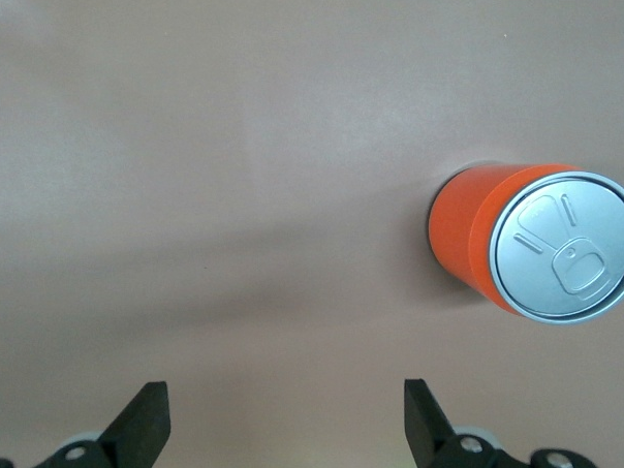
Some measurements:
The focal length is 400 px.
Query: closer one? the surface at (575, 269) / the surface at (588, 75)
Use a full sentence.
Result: Between the surface at (575, 269) and the surface at (588, 75), the one closer to the camera is the surface at (575, 269).
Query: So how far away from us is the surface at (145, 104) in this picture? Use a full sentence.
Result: The estimated depth of the surface at (145, 104) from the camera is 598 millimetres.
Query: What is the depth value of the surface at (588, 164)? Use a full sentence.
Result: In this image, the depth of the surface at (588, 164) is roughly 603 millimetres.
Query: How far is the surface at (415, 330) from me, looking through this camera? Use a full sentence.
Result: The distance from the camera to the surface at (415, 330) is 652 millimetres.
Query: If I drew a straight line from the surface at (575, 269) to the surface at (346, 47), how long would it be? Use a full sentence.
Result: The distance separating the surface at (575, 269) and the surface at (346, 47) is roughly 418 millimetres.
